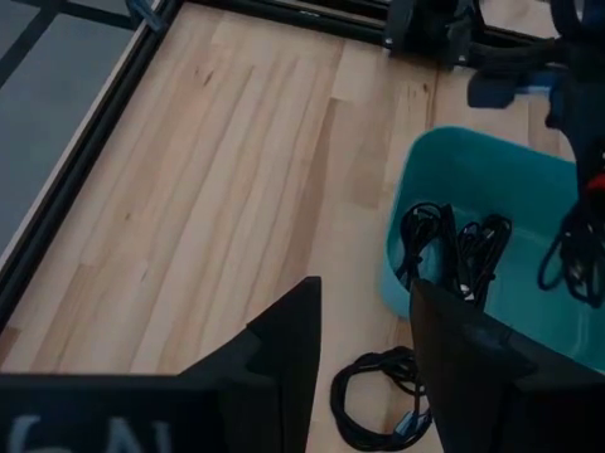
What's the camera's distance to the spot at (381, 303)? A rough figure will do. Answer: 17in
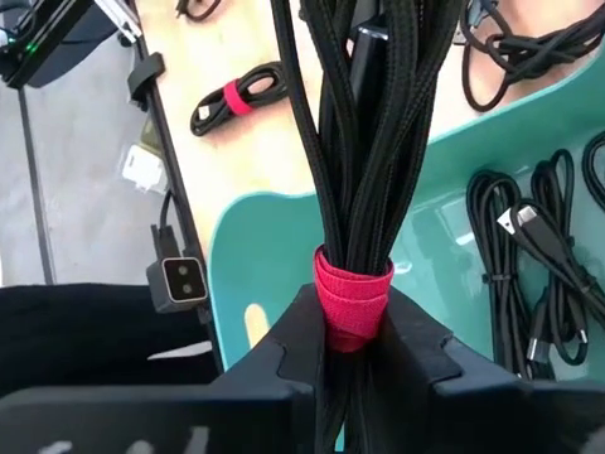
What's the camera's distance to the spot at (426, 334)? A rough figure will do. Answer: 3in
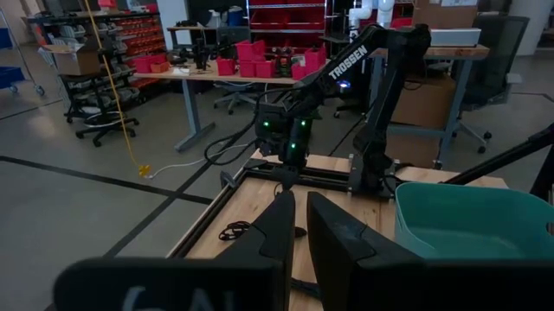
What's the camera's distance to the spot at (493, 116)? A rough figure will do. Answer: 139in
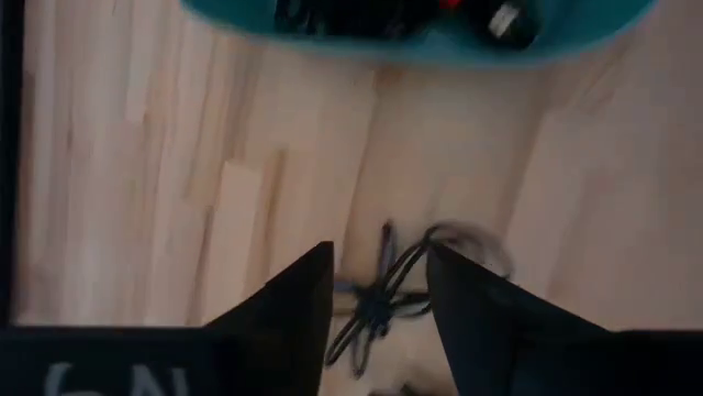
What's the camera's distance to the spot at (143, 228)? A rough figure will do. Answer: 15in
